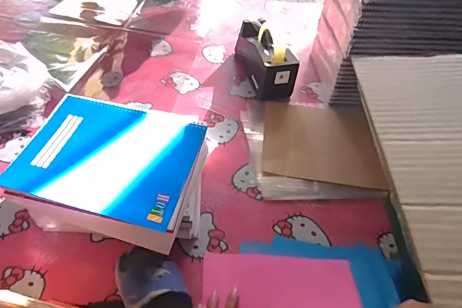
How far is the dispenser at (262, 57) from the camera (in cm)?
85.9
